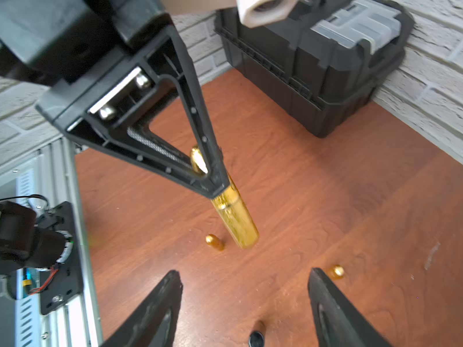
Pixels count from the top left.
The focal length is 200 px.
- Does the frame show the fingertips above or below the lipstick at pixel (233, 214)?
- Below.
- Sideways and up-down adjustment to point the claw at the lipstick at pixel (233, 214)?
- Left: 10 mm, then up: 4 mm.
